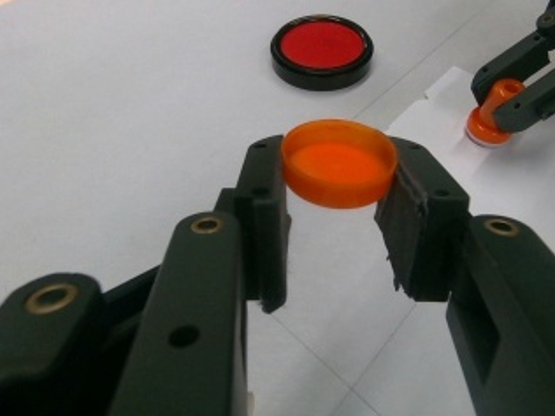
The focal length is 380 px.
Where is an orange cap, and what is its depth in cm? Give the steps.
Pixel: (487, 136)
Edge pixels: (484, 144), (503, 80)
Size in the image = √((503 - 484)² + (144 - 80)²) = 67 px
Real size ≈ 3.5 cm
Distance = focal length · real size / size in the image = 380 · 3.5 / 67 = 19.9 cm
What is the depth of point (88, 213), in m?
0.192
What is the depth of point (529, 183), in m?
0.203
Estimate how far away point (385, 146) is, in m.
0.109
